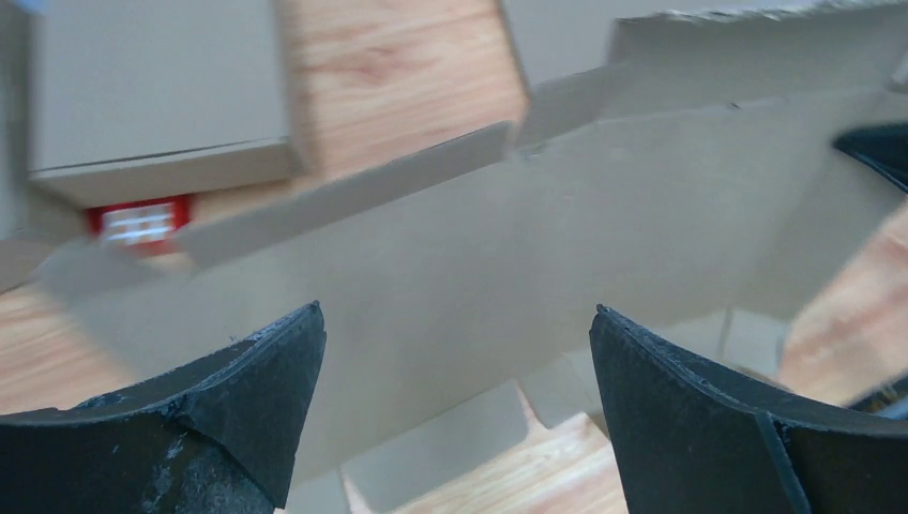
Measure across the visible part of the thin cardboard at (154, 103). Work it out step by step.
Physical size ≈ 19.2 cm
Endpoints: (34, 103), (289, 103)
Size in the image = 289 - 34 = 255 px
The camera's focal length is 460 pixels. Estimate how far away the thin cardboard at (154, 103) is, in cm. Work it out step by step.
Distance = focal length × physical size / size in the image = 460 × 19.2 / 255 = 34.6 cm
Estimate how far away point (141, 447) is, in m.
0.06
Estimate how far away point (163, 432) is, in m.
0.07
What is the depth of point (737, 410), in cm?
7.3
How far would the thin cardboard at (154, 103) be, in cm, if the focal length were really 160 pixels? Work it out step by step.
Distance = focal length × physical size / size in the image = 160 × 19.2 / 255 = 12.0 cm
